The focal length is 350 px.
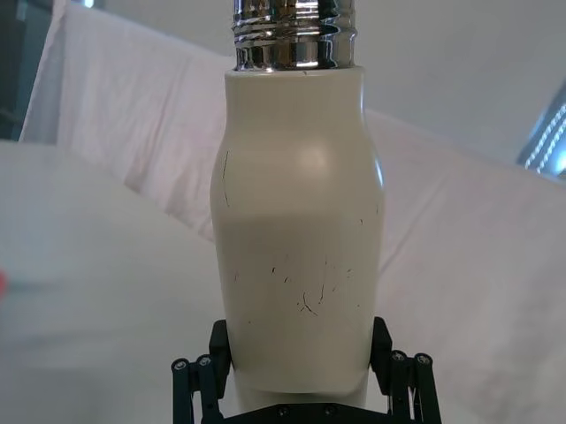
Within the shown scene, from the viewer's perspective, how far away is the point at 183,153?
709mm

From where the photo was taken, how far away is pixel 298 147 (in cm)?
10.5

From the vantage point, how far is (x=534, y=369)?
46.5 centimetres

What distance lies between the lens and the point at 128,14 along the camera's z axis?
109.0cm

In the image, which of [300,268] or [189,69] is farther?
[189,69]

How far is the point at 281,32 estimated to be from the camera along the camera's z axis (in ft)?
0.33

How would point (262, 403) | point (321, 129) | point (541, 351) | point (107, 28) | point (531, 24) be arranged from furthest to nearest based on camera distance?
point (107, 28), point (531, 24), point (541, 351), point (262, 403), point (321, 129)

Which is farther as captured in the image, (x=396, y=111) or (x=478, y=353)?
(x=396, y=111)

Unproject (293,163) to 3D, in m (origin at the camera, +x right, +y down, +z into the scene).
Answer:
(0.002, -0.016, 0.106)

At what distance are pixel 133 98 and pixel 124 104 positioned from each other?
3.0 cm

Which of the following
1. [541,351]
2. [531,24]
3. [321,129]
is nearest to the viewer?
[321,129]

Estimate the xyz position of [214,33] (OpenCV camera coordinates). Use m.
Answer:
(-0.192, -0.496, 0.929)

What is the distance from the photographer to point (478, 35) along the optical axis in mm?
600

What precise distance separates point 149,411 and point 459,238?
0.43 metres

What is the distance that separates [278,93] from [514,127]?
2.198ft

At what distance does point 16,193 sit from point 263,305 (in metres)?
0.57

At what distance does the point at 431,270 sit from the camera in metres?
0.51

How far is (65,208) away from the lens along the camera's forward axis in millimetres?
544

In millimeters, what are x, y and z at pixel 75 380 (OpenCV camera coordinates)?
(-173, 134, 283)

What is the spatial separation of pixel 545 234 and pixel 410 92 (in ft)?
1.14

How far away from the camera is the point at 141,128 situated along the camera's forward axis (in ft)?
2.48

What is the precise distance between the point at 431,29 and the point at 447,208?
13.77 inches

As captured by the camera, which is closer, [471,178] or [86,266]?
[86,266]
